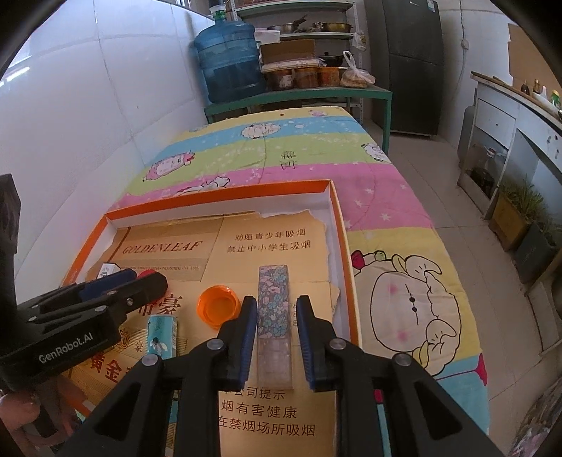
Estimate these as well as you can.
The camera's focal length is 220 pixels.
sensor-to-floral lighter at (274, 304) distance	4.9 inches
the surface at (417, 141) camera distance	60.8 inches
depth diff the surface at (447, 150) - the surface at (184, 122)	30.4 inches
range to the surface at (169, 323)	5.1 inches
range the floral lighter at (274, 304) to the surface at (184, 122)	29.3 inches
the surface at (273, 308) camera distance	4.9 inches
depth of the surface at (158, 293)	5.3 inches
d(the surface at (158, 293), the surface at (417, 141))	82.4 inches
